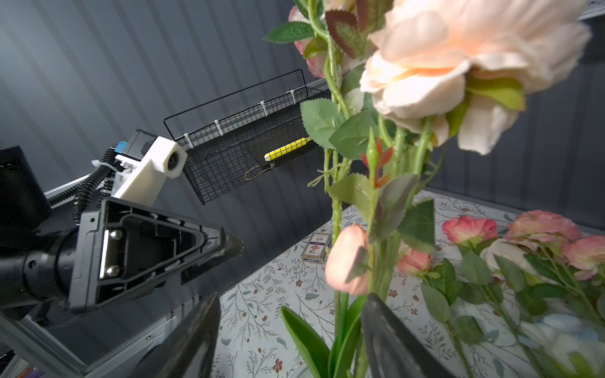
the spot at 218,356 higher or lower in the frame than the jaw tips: lower
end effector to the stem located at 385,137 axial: 0.048 m
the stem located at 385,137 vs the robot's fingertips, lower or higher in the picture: higher
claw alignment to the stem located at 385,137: 0.051 m to the right, then 0.058 m up
